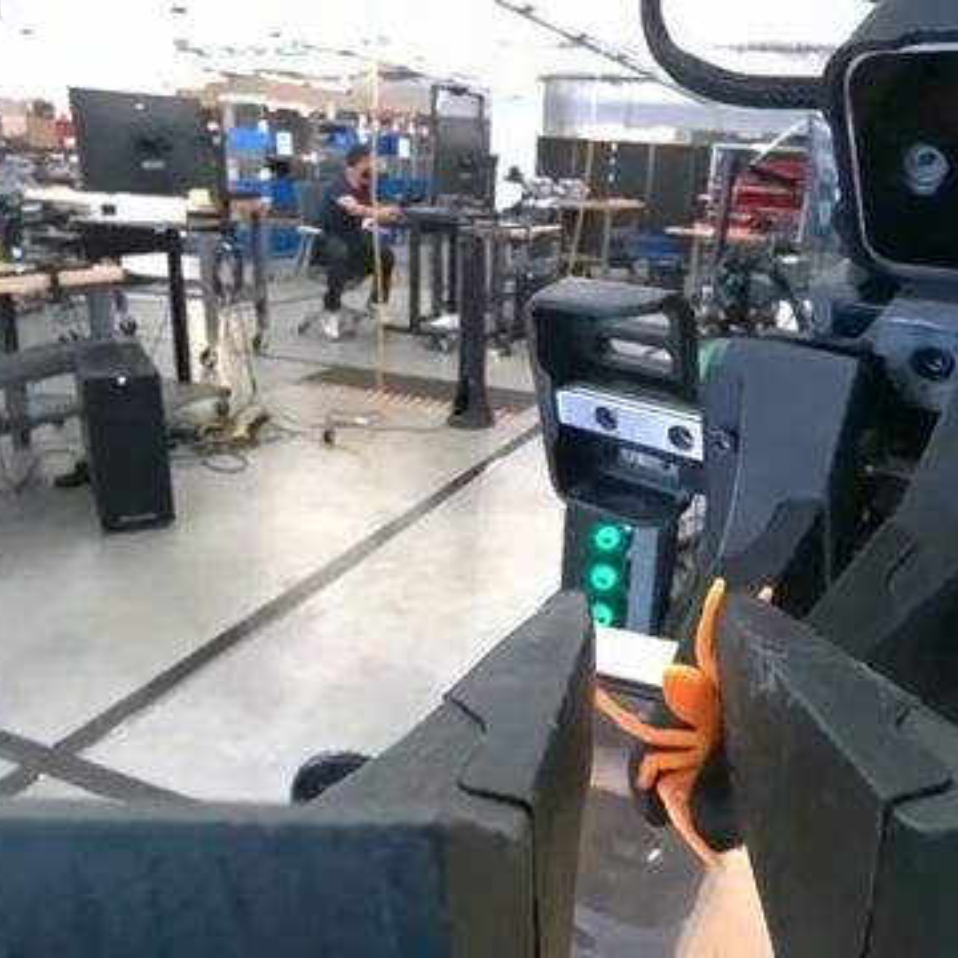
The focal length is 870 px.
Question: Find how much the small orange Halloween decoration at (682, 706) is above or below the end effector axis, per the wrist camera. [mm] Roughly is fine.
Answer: down: 8

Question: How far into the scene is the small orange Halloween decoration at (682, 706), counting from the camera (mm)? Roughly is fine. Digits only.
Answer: 109

